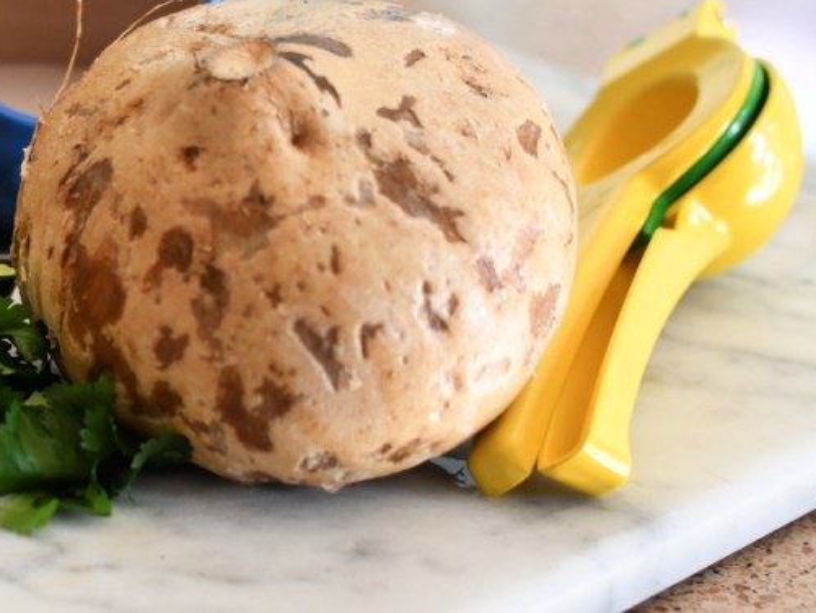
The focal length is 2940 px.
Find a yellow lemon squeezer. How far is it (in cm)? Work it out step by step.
Pixel: (647, 235)
Opposite edges: (502, 493), (733, 28)
Size in pixels = √((733 − 502)² + (493 − 28)²) = 519 px
Real size ≈ 14.1 cm
Depth = focal length × real size ÷ size in pixels = 2940 × 14.1 ÷ 519 = 79.9 cm
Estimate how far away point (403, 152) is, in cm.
68.2
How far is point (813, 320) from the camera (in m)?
0.816
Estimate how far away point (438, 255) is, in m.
0.672
